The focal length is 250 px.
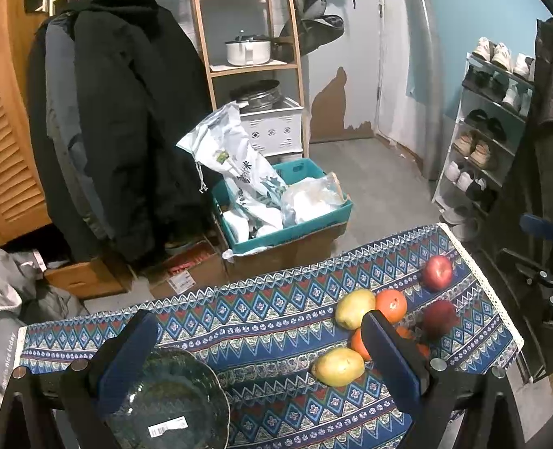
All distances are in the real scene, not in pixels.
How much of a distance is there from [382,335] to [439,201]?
57.88 inches

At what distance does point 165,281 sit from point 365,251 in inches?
23.69

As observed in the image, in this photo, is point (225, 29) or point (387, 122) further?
point (387, 122)

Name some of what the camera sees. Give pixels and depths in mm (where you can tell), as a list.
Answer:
- patterned tablecloth [268, 323]: 414 mm
- apple [437, 272]: 426 mm
- coat rack [117, 128]: 427 mm
- pears [338, 366]: 311 mm
- dark glass bowl [168, 417]
- shoe rack [491, 128]

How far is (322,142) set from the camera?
1.79 m

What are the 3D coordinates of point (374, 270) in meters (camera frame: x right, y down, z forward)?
(0.208, 0.095, 0.495)

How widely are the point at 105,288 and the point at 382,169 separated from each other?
5.448ft

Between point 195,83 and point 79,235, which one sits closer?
point 79,235

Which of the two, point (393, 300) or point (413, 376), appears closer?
point (413, 376)

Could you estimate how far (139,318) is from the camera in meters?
0.09

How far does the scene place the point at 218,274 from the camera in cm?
82.4

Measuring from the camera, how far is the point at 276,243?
0.63 meters

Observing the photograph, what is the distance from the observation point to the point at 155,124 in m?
0.51

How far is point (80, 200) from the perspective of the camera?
48.0 centimetres

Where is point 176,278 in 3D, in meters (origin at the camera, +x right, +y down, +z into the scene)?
(-0.325, 0.174, 0.750)

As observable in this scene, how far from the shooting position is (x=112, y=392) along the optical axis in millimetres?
56

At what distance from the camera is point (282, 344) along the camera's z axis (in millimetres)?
388

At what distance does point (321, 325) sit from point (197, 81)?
722 millimetres
